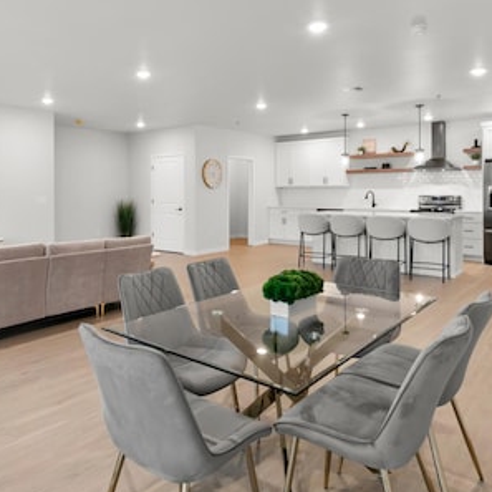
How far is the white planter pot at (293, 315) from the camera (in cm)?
242.4
